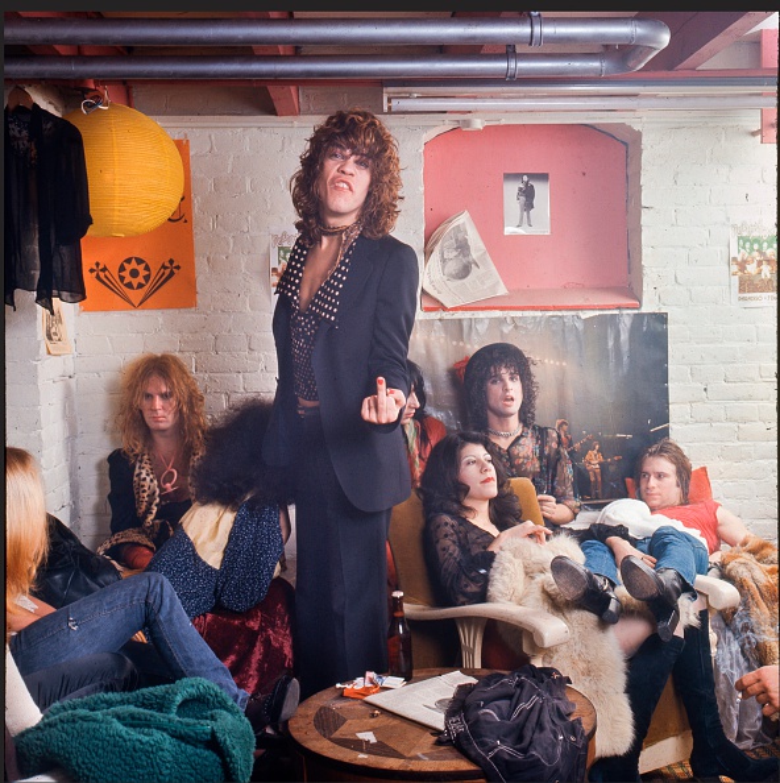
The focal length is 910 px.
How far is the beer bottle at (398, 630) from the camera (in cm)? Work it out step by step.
Edge pixels: (397, 590), (401, 678)
Real size: about 29.7 cm
Size in the image = sqrt((401 - 397)^2 + (678 - 590)^2) = 88 px
Distance from the camera = focal length * real size / size in the image = 910 * 29.7 / 88 = 307.1 cm
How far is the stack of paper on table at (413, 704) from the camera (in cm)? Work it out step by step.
Edge pixels: (370, 704), (472, 676)
Real size: about 33.3 cm
Size in the image = sqrt((472 - 370)^2 + (704 - 676)^2) = 106 px
Distance from the camera = focal length * real size / size in the image = 910 * 33.3 / 106 = 285.9 cm
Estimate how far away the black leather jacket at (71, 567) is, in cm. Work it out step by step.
Edge pixels: (47, 520), (121, 579)
Real size: about 31.1 cm
Size in the image = sqrt((121 - 47)^2 + (579 - 520)^2) = 95 px
Distance from the camera = focal length * real size / size in the image = 910 * 31.1 / 95 = 297.9 cm
